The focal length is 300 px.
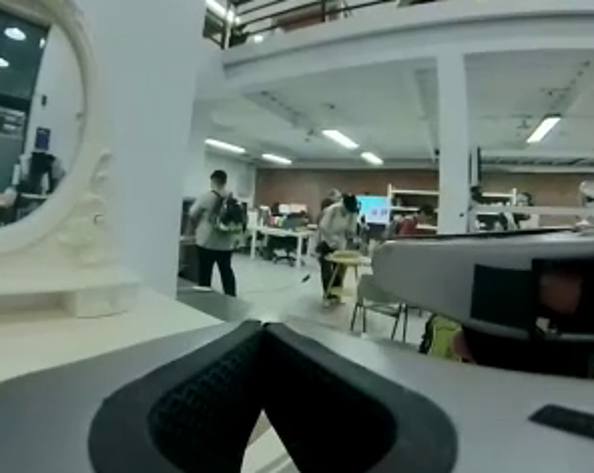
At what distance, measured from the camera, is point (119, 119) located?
2.374 feet

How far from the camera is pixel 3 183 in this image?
0.491 m

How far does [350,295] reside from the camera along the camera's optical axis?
4119mm

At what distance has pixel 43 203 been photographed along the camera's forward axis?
1.915 ft

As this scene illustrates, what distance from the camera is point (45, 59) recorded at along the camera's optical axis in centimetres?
50.0

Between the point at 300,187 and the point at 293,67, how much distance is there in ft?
10.699

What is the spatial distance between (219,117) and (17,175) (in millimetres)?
4457

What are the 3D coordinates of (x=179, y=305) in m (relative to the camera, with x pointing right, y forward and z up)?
(-0.326, 0.828, -0.205)

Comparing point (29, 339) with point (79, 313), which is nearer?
point (29, 339)

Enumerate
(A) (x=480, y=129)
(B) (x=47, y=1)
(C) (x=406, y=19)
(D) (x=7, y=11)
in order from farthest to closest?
(A) (x=480, y=129), (C) (x=406, y=19), (B) (x=47, y=1), (D) (x=7, y=11)

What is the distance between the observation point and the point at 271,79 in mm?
2873

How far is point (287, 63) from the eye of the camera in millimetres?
2746

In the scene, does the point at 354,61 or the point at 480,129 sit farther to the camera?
the point at 480,129

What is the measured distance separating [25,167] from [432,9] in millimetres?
2800

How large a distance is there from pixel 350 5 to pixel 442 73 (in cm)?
146.3

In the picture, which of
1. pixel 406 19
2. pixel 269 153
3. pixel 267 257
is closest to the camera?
pixel 406 19

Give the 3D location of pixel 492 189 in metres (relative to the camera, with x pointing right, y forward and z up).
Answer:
(3.369, 4.808, 0.685)

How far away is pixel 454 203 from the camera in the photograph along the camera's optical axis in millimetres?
2197

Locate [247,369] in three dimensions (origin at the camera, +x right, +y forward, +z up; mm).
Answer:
(-16, 102, -46)

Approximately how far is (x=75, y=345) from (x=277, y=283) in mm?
4070

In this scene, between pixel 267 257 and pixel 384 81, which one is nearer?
pixel 384 81

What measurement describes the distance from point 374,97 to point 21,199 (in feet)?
12.303

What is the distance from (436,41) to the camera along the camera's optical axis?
6.660 feet
